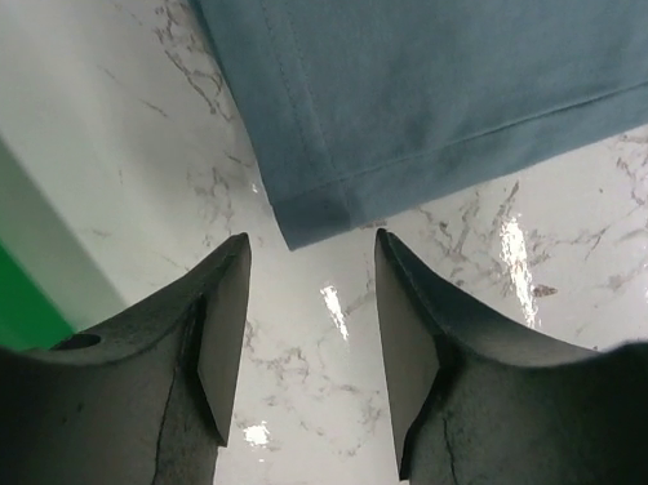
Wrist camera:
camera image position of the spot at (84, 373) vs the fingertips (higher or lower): lower
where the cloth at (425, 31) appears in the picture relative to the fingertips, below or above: above
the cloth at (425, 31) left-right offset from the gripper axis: 3.4 centimetres right
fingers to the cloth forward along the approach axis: 4.7 centimetres
